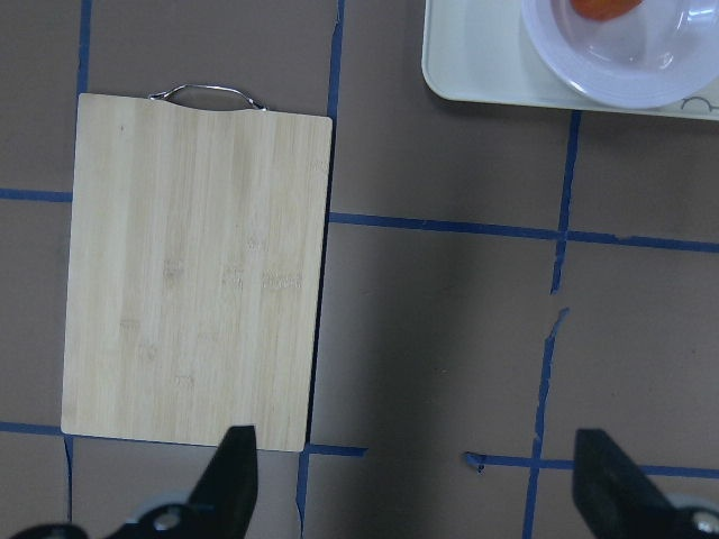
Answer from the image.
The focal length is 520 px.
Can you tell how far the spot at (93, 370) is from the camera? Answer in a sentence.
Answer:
The spot at (93, 370) sits about 0.513 m away.
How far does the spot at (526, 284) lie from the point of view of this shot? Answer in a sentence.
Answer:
It's 0.525 m away.
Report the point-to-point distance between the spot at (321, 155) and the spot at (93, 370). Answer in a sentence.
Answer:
It comes to 0.309 m.
